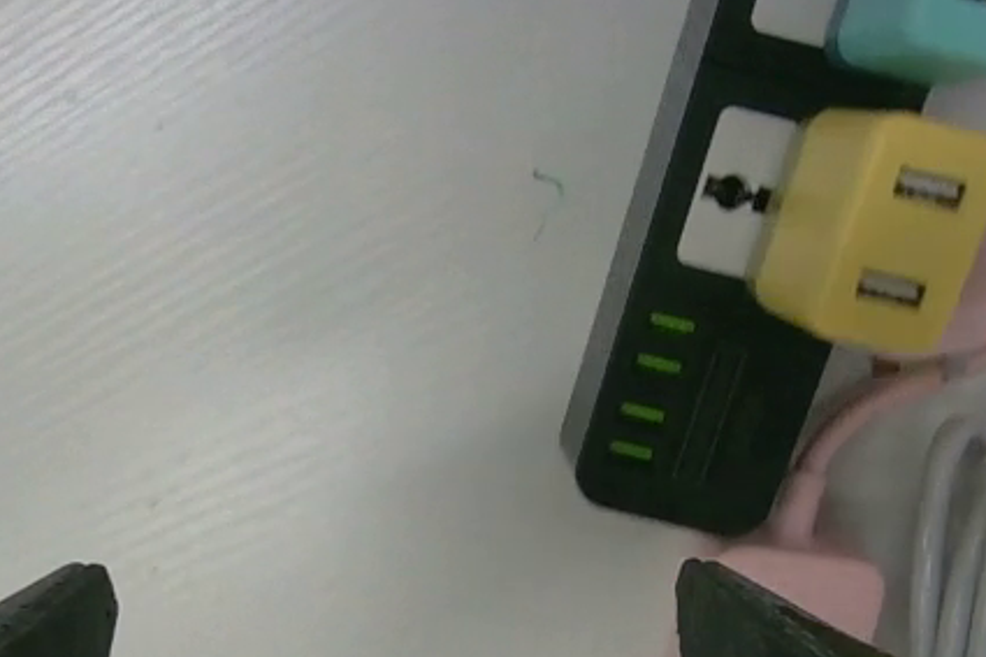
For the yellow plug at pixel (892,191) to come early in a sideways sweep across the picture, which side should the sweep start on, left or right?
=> right
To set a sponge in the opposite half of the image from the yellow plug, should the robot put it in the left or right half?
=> left
